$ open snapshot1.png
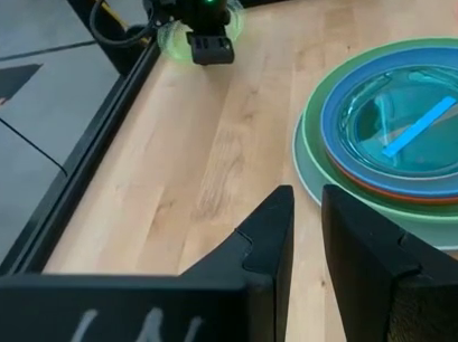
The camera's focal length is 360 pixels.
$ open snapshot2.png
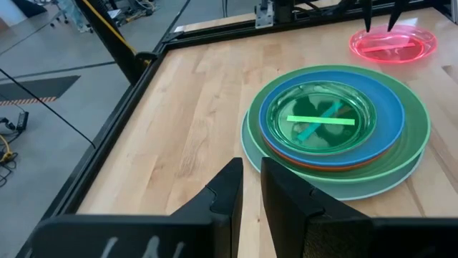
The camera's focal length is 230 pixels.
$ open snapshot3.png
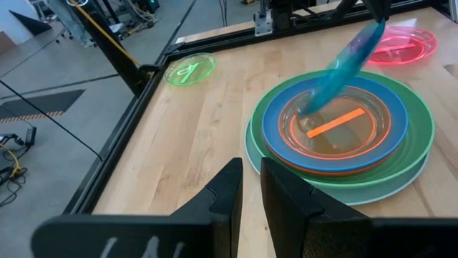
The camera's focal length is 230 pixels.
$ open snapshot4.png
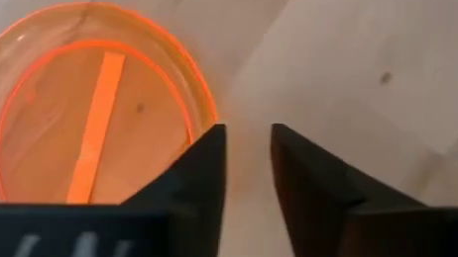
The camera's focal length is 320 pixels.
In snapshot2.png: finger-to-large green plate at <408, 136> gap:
29.3 centimetres
